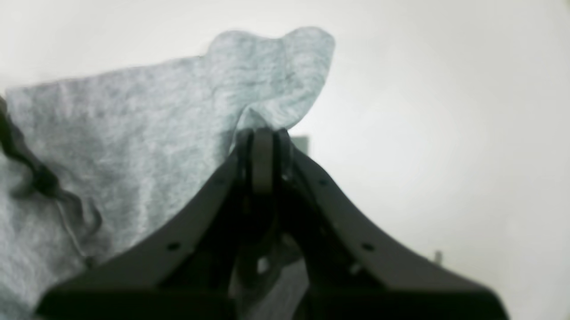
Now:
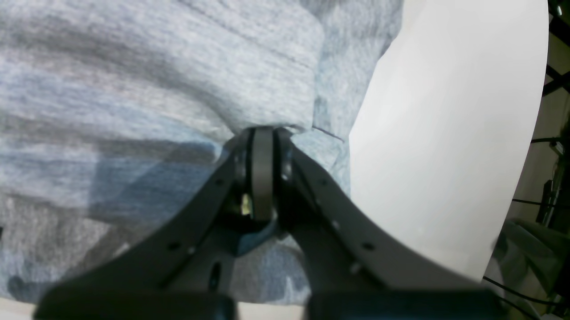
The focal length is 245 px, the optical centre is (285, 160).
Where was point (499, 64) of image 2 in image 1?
out of view
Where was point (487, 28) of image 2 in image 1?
out of view
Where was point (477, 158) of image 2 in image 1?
out of view
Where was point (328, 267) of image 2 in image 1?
on the gripper
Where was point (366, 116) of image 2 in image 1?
out of view
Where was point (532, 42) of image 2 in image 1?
out of view
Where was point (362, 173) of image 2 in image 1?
out of view
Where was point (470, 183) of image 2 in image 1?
out of view
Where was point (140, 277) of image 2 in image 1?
on the gripper
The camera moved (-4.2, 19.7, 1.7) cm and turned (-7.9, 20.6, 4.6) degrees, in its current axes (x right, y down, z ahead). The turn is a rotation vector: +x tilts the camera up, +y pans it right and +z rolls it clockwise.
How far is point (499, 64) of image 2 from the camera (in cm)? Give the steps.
Same point in image 1: out of view, so can't triangulate
Depth by eye ≈ 22.2 cm
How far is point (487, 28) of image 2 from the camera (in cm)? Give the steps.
Same point in image 1: out of view, so can't triangulate
Depth by eye ≈ 21.0 cm
